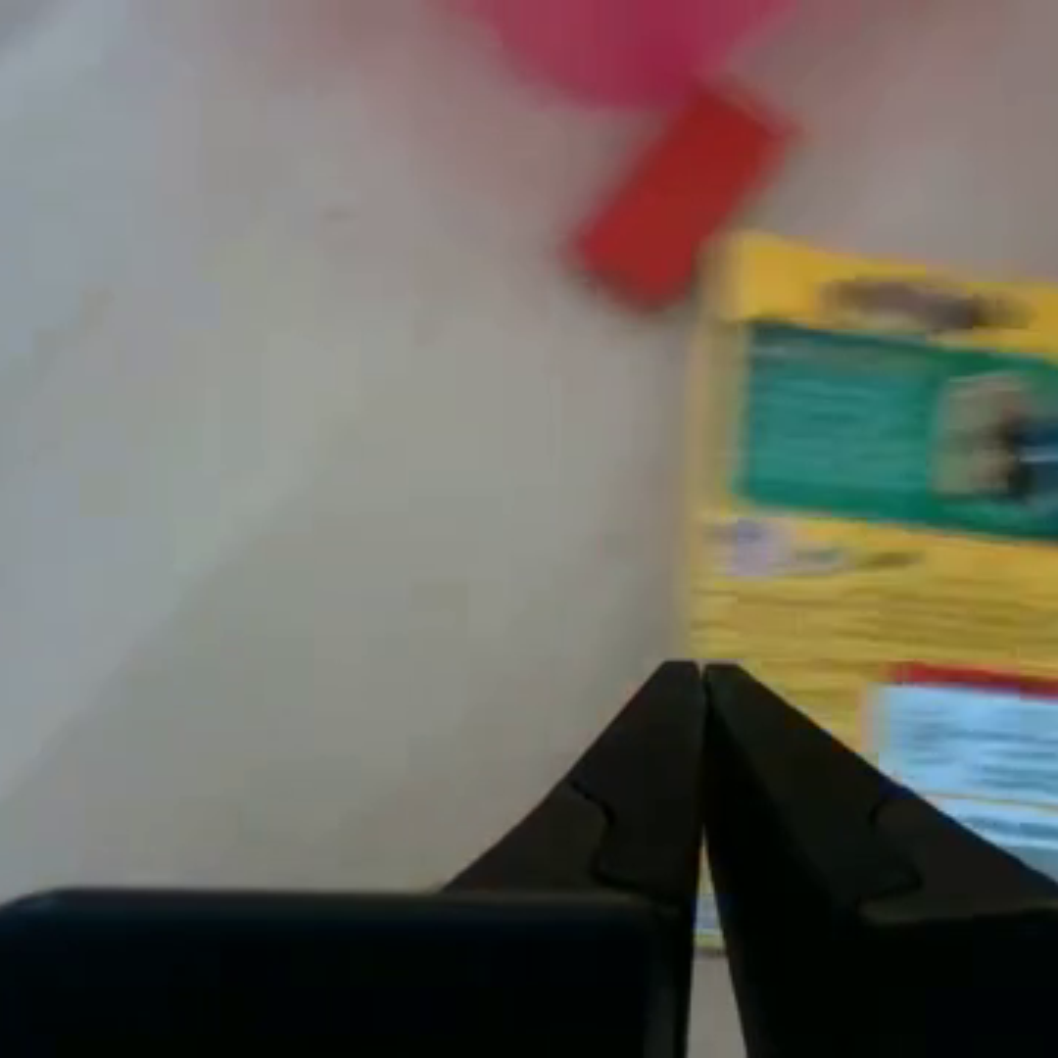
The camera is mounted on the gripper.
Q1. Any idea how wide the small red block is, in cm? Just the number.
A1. 2.1

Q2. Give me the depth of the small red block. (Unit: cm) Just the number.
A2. 18.4

